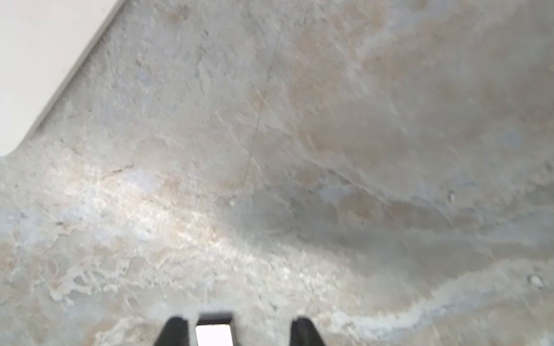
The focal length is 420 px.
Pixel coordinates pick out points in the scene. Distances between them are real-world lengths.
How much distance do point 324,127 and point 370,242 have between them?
0.123ft

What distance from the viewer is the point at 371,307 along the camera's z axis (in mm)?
145

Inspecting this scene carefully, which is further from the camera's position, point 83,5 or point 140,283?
point 140,283

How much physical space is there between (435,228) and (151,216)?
0.297ft

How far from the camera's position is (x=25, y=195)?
141 millimetres

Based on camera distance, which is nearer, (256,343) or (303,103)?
(303,103)

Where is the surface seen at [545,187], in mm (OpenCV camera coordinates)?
(78, 3, 130)

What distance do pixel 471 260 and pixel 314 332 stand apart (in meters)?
0.07

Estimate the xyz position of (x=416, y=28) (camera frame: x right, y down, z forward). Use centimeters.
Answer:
(4.0, -3.9, 11.8)

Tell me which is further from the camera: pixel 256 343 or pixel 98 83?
pixel 256 343

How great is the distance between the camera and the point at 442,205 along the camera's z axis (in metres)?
0.13

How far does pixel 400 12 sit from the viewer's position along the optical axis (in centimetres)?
11.7

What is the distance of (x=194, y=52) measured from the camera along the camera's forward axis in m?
0.12

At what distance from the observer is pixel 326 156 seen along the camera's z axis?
5.15 inches

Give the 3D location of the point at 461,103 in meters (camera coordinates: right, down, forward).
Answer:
(0.053, -0.020, 0.124)

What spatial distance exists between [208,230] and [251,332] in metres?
0.04

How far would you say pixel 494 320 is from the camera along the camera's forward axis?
0.470 ft

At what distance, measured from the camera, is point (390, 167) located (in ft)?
0.43

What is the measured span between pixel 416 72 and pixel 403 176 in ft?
0.10

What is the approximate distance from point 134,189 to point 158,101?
29 millimetres

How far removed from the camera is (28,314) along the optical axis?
0.506 ft
